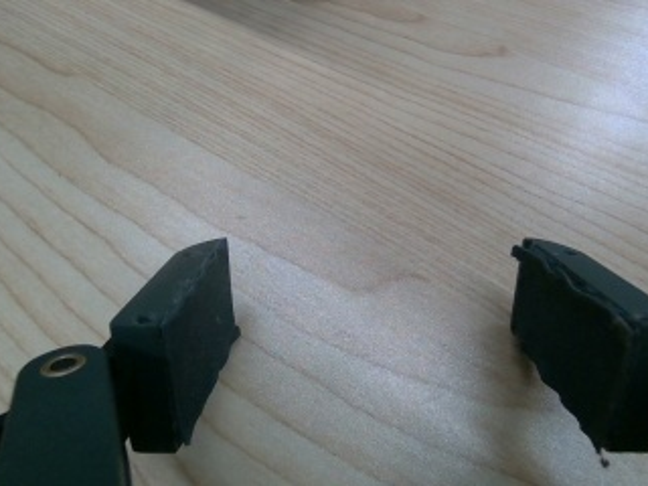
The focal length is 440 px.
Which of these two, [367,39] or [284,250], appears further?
[367,39]

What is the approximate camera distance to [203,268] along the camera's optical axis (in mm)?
79

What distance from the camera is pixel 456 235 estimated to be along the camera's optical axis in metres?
0.117

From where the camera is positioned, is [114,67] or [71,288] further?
[114,67]

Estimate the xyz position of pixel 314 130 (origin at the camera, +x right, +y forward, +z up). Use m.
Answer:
(-0.003, 0.138, 0.035)

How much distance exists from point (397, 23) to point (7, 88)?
13.9 centimetres

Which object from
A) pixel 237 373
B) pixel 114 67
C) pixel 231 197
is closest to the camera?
pixel 237 373

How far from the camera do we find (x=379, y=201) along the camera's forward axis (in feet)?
0.406

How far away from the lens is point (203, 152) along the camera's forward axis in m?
0.135

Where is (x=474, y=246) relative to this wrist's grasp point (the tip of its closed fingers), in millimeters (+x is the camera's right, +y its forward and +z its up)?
(28, 4, 6)

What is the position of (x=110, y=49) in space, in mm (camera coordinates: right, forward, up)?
(-77, 161, 70)

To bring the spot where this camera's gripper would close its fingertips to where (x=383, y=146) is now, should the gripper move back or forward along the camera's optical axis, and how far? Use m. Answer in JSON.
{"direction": "forward", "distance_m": 0.022}

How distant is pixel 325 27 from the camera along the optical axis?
0.164 metres

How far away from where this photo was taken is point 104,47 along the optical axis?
0.161 meters

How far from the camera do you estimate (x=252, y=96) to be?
0.146 meters

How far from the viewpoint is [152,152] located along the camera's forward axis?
0.444 ft

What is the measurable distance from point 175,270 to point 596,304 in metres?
0.069

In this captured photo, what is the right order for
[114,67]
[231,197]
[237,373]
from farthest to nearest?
[114,67] → [231,197] → [237,373]

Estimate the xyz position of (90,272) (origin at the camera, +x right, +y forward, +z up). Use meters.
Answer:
(-0.061, 0.116, -0.008)

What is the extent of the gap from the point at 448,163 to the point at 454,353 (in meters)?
0.057

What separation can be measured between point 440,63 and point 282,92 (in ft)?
0.184

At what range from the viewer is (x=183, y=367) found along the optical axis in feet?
0.222

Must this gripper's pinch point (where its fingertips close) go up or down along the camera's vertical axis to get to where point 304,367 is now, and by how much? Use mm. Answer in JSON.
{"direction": "down", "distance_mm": 22}

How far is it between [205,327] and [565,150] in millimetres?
116

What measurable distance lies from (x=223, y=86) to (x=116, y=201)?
0.053m

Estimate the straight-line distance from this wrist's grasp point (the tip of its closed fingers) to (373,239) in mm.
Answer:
9
